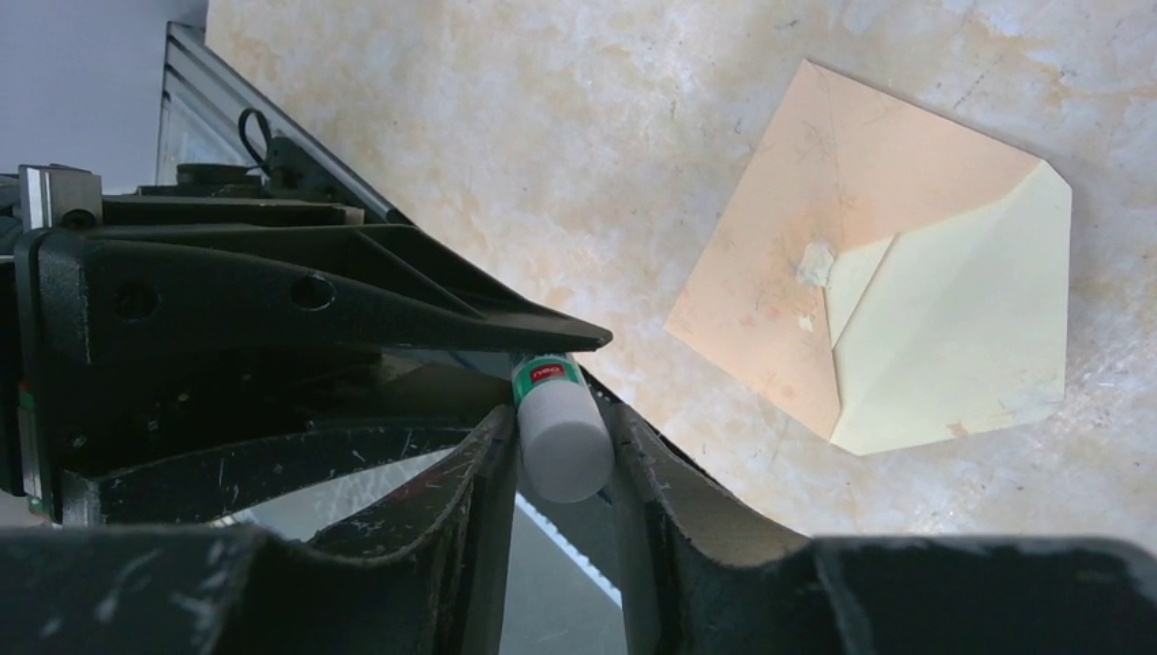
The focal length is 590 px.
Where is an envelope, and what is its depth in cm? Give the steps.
Position in the image: (873, 296)
Opposite edges: (823, 437), (981, 135)
Span in the image = sqrt((981 - 823)**2 + (437 - 135)**2) = 341 px
True span ~ 16.1 cm
Depth = focal length * true span / span in the image = 590 * 16.1 / 341 = 27.9 cm
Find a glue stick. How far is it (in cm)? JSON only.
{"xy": [568, 450], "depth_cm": 12.6}
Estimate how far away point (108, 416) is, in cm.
12.2
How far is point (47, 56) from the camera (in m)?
0.540
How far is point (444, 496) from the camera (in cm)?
8.6
